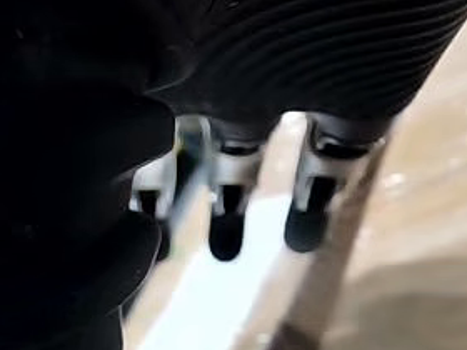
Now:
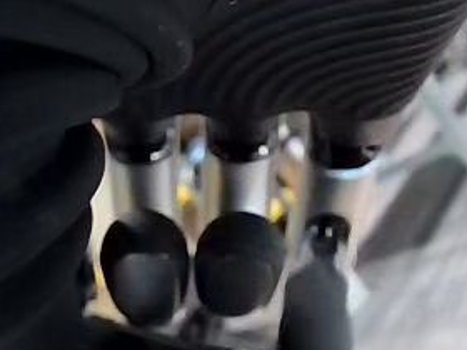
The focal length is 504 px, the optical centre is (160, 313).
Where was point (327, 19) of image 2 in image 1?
on the gripper
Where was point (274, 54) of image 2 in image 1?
on the gripper
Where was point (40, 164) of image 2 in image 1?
on the gripper
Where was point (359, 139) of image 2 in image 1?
on the gripper
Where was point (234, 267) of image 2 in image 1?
moved
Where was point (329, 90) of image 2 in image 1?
on the gripper
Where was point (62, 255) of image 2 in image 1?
on the gripper
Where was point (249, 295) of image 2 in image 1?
moved
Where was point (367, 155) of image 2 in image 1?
on the gripper
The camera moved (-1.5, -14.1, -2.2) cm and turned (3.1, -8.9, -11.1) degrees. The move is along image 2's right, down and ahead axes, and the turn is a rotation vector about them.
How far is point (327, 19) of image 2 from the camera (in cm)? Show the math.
Match in image 1: it moves with the camera, so can't triangulate
Depth ≈ 6.4 cm
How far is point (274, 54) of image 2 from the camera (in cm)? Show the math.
Match in image 1: it moves with the camera, so can't triangulate
Depth ≈ 7.1 cm
